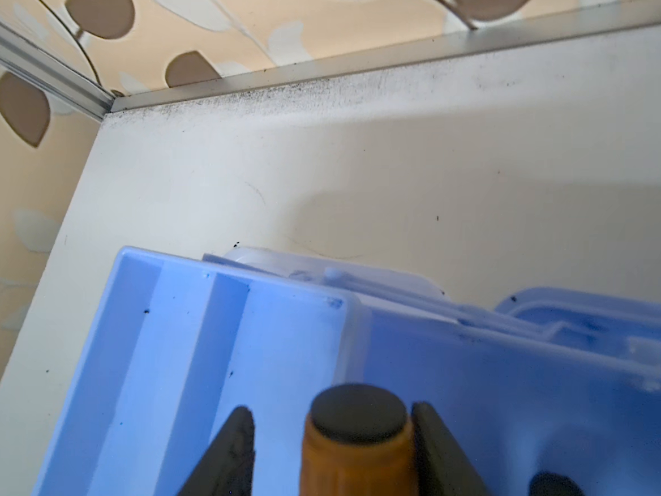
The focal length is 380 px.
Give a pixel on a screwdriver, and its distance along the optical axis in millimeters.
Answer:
(356,479), 74 millimeters

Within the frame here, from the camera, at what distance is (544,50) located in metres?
0.233

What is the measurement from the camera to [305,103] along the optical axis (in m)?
0.322

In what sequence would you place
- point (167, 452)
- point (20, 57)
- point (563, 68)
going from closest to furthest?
1. point (167, 452)
2. point (563, 68)
3. point (20, 57)

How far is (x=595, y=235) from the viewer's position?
0.198 meters

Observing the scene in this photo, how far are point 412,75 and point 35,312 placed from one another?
1.547ft

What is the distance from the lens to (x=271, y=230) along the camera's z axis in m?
0.300

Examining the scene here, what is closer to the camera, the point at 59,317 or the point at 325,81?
the point at 325,81

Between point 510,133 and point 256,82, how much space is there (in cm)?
26.3

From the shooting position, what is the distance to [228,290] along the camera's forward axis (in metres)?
0.149

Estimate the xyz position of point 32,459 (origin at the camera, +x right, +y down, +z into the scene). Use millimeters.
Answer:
(-277, 181, 372)

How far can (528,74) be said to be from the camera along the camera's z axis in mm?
234

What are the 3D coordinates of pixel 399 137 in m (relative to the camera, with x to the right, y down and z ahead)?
(0.050, -0.075, 0.268)

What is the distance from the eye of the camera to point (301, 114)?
32.0 cm

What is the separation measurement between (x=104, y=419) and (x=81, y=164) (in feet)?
1.631

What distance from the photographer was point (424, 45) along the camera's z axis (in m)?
0.295

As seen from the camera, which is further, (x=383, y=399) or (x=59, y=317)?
(x=59, y=317)

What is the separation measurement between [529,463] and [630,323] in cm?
5.4
